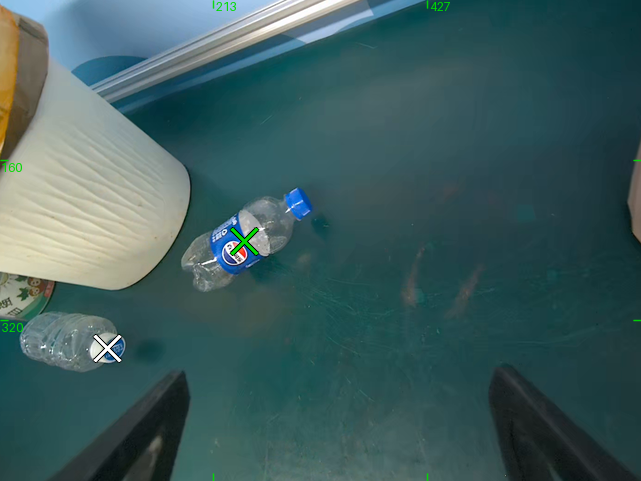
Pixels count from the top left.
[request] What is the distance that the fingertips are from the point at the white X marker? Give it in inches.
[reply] 16.0 inches
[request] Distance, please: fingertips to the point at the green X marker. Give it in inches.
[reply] 10.1 inches
